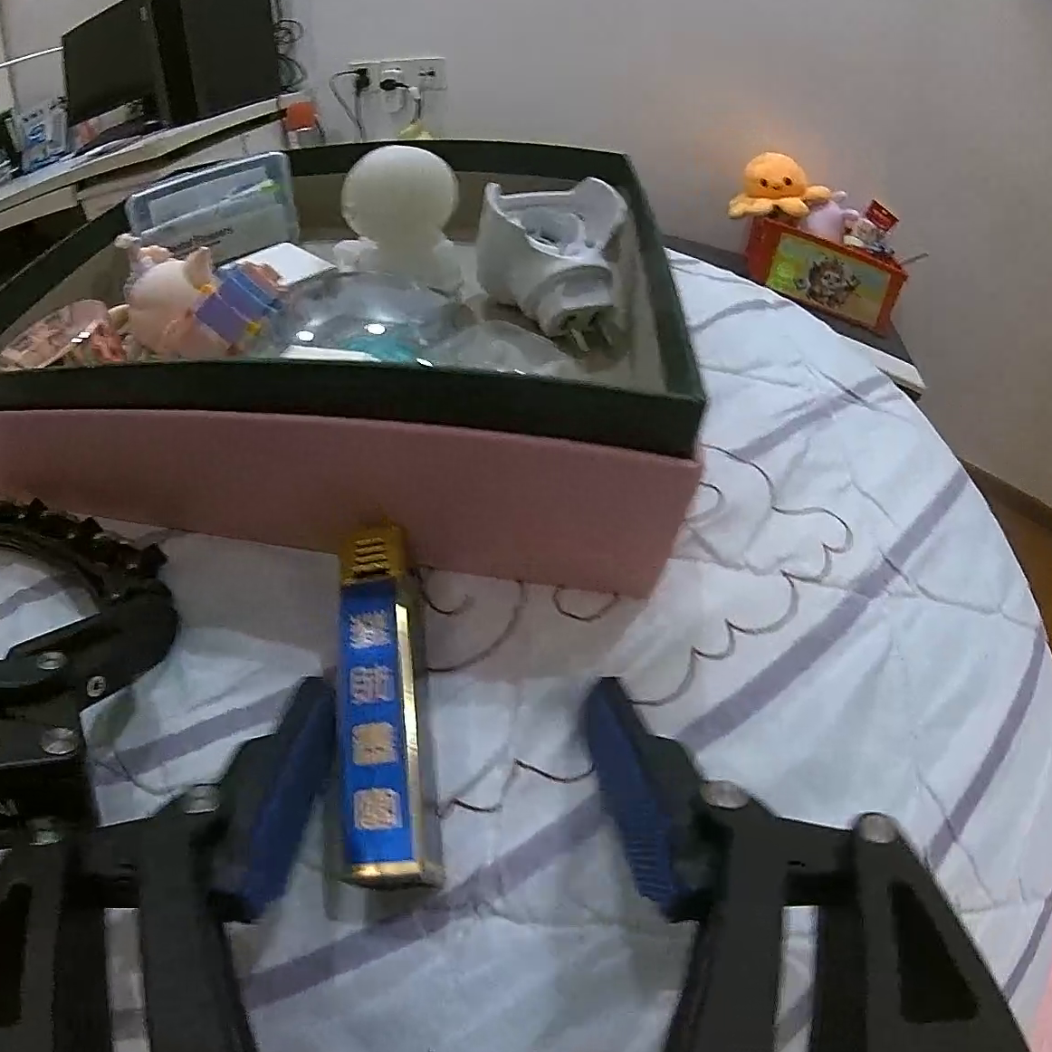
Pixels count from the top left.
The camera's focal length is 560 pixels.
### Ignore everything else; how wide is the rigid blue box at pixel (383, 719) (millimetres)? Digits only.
16

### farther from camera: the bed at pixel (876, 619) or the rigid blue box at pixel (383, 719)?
bed

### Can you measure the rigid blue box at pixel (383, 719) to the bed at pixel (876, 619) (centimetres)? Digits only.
13.4

